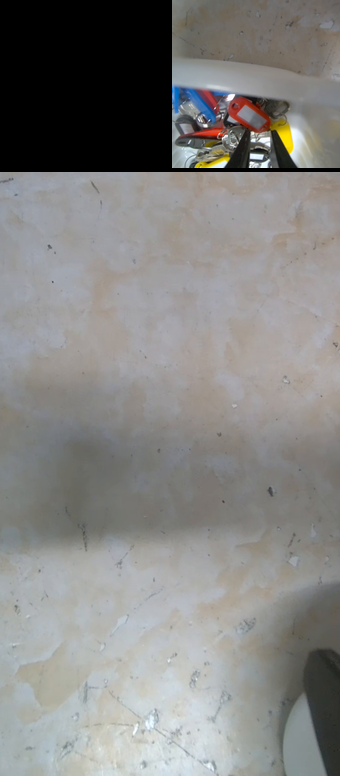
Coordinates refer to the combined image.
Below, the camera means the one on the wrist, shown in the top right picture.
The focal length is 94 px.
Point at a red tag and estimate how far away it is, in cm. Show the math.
Pixel: (249, 115)
Edge pixels: (230, 102), (269, 127)
Size in pixels = sqrt((269 - 230)**2 + (127 - 102)**2) = 46 px
Real size ~ 4.6 cm
Depth = focal length * real size / size in pixels = 94 * 4.6 / 46 = 9.4 cm
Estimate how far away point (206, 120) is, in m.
0.088
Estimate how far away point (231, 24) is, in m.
0.077
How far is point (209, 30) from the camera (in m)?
0.078
